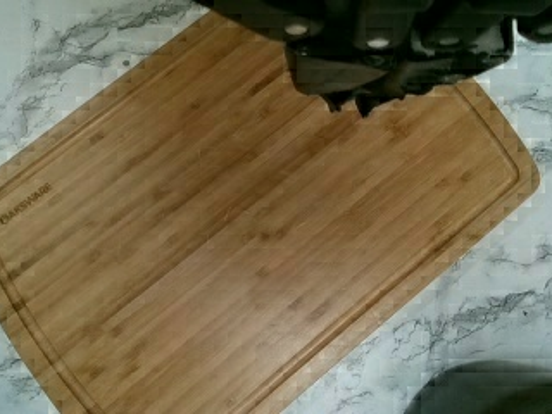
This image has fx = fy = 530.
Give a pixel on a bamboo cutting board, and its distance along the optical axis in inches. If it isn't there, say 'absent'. (228, 250), 16.6 in
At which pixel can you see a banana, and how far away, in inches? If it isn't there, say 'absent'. absent
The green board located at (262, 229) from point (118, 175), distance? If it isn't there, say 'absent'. absent
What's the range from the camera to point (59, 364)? around 16.0 in
